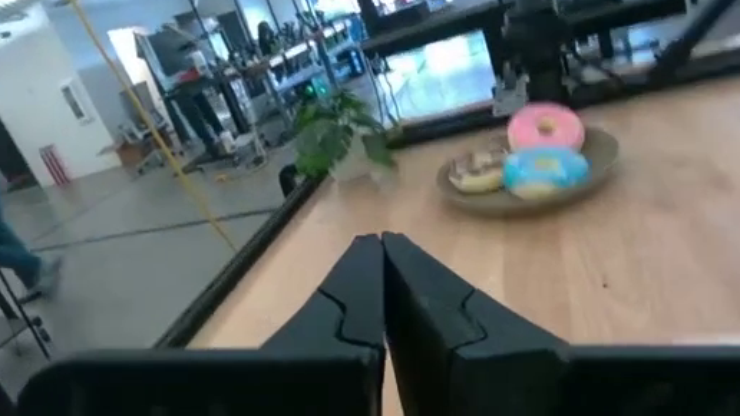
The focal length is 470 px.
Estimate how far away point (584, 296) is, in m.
0.337
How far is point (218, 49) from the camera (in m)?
4.674
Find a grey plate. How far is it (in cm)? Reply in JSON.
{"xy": [492, 204], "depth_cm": 47.3}
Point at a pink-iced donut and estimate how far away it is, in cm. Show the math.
Pixel: (547, 125)
Opposite edges: (508, 126), (582, 126)
Size in pixels = 582 - 508 = 74 px
Physical size ≈ 7.9 cm
Distance from the camera = focal length × physical size / size in pixels = 470 × 7.9 / 74 = 50.2 cm
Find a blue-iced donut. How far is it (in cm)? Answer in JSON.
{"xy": [547, 168], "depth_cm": 46.8}
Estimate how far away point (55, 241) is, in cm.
395.3
